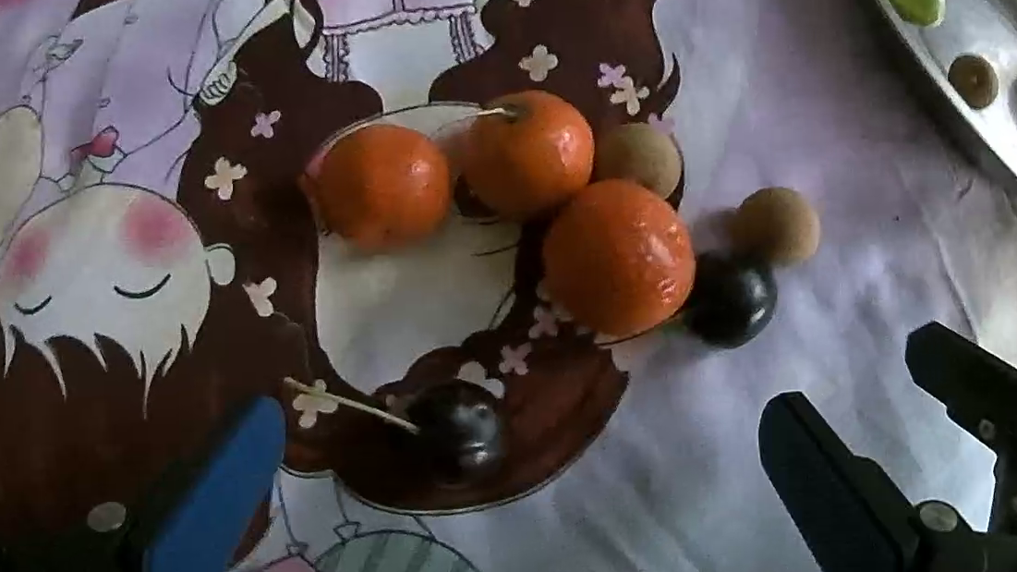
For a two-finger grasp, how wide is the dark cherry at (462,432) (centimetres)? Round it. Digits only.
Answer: 2
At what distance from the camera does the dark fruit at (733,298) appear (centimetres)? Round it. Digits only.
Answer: 15
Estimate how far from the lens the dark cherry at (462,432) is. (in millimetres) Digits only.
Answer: 138
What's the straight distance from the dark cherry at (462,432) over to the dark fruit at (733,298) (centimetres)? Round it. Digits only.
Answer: 8
